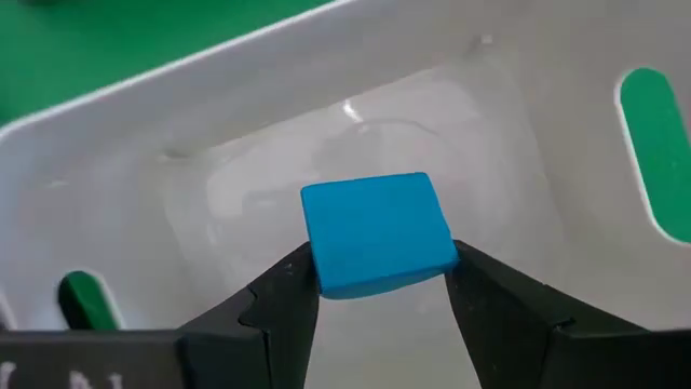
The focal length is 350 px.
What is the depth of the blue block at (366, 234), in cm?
10.2
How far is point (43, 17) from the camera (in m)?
0.17
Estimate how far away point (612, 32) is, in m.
0.17
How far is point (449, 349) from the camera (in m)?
0.18
